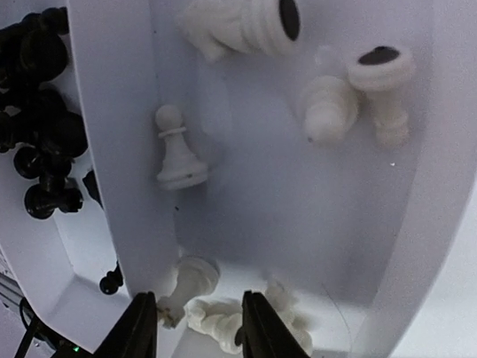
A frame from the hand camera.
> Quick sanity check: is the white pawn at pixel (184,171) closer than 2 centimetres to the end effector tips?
No
